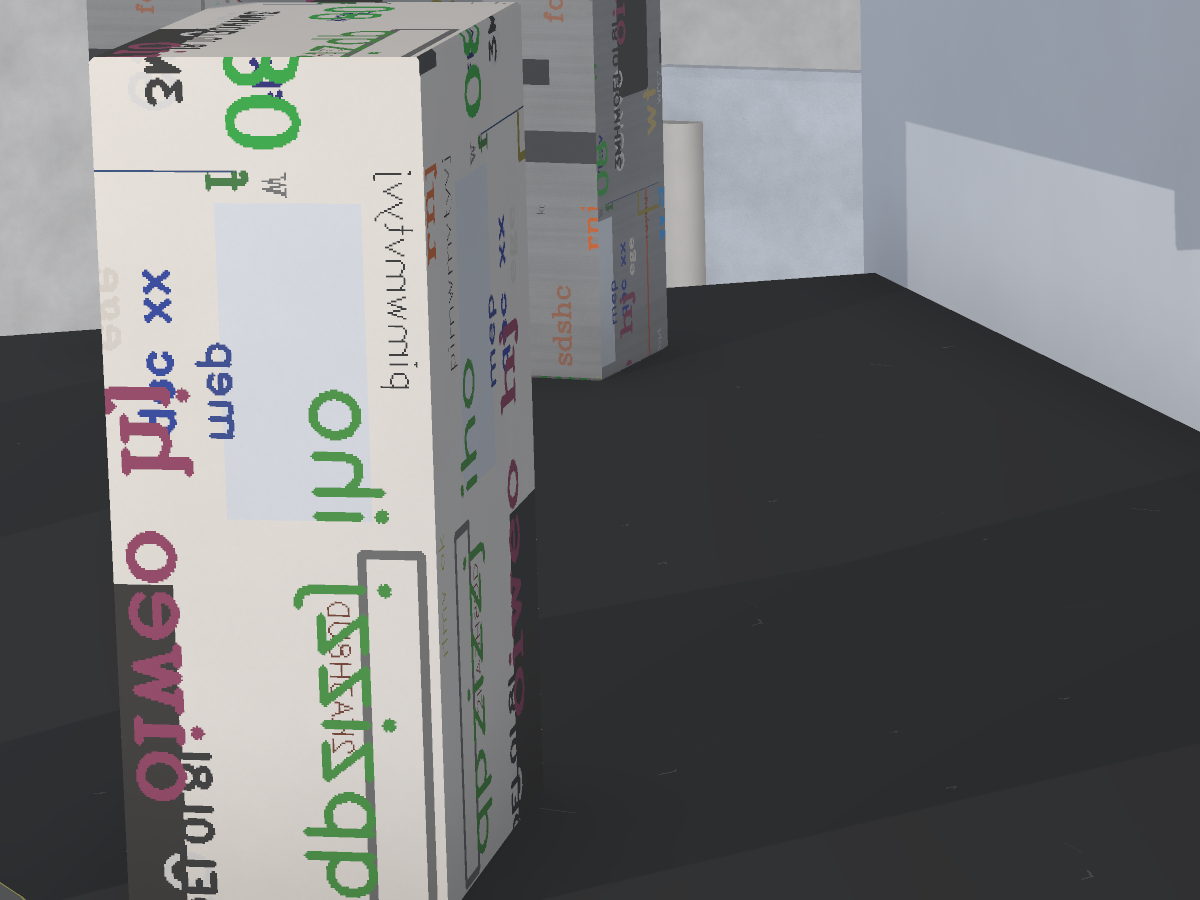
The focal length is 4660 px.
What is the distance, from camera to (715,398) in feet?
4.581

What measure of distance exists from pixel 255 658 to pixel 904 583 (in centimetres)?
30.1

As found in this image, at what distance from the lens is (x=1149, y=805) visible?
964 millimetres

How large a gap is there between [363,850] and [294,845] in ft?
0.045

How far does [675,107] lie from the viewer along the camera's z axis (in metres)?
2.654

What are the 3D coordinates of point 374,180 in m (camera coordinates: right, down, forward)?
(-0.042, -0.050, 0.871)

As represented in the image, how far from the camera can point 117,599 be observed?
35.37 inches

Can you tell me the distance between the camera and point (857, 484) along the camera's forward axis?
1274mm

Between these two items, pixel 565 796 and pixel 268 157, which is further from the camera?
pixel 565 796

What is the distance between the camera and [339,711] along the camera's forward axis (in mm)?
895

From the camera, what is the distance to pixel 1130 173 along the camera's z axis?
1.367m

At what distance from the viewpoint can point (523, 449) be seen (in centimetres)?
96.1

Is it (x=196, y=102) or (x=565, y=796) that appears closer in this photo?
(x=196, y=102)

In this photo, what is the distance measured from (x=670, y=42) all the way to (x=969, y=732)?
3.467 m

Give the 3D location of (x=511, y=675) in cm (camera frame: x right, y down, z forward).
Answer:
(-1.8, 4.6, 95.3)

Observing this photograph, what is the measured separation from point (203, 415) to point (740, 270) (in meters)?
1.779

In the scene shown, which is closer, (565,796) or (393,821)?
(393,821)
